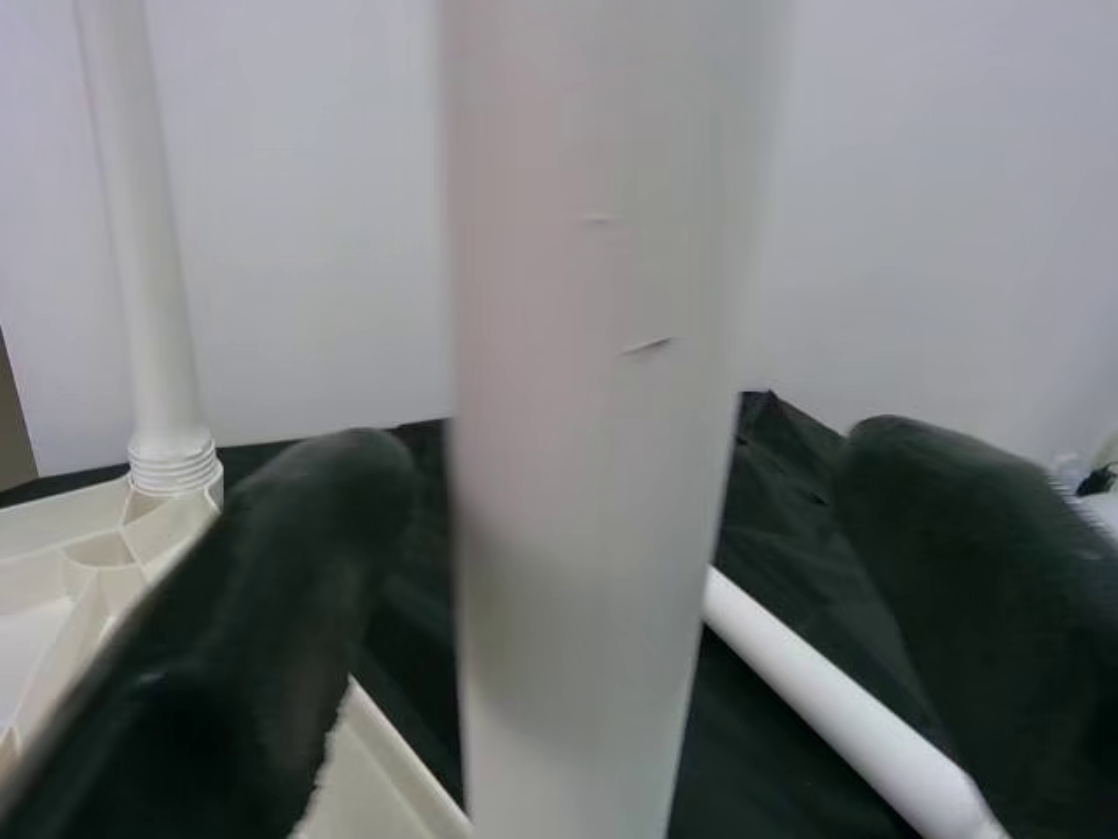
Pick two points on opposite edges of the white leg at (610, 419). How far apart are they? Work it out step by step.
Physical size ≈ 3.6 cm
Edge pixels: (453, 419), (732, 419)
Apparent size = 732 - 453 = 279 px
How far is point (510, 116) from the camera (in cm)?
6.9
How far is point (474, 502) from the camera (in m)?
0.096
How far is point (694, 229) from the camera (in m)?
0.074
